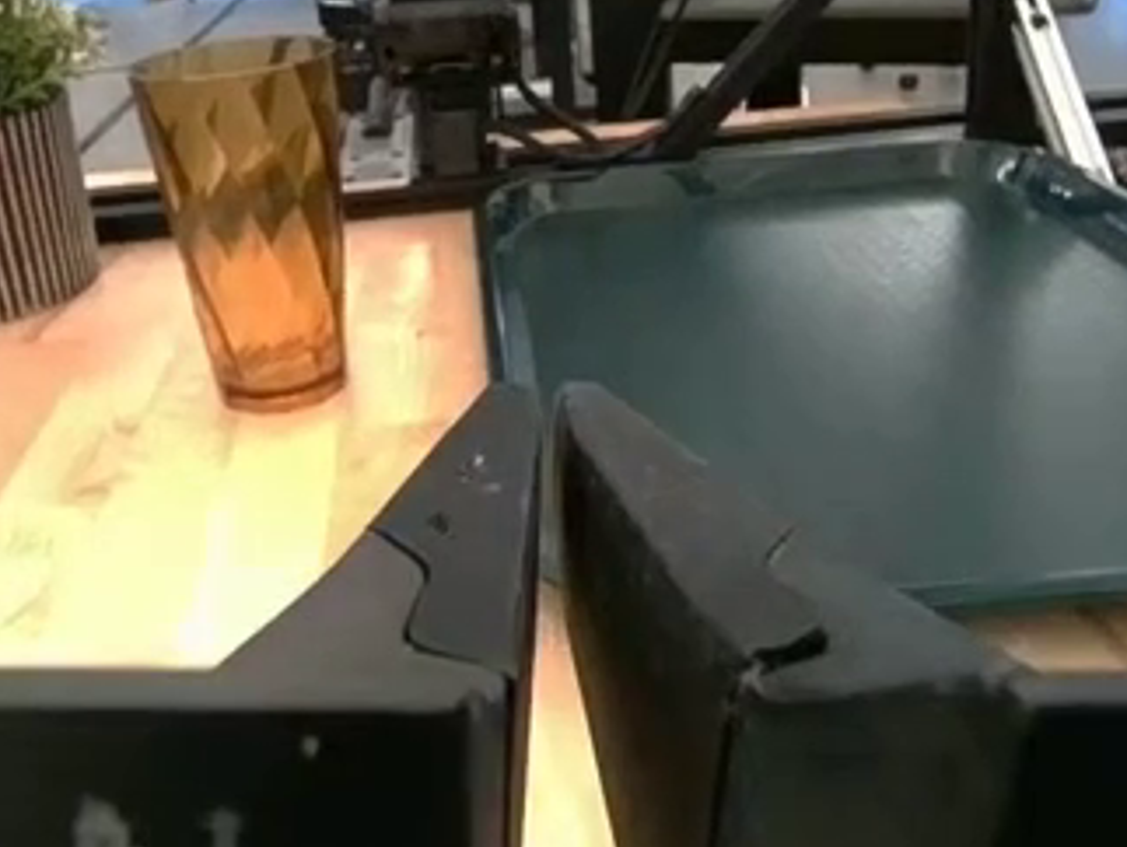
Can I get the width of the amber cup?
0.073 m

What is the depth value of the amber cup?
0.464 m

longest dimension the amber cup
0.163 m

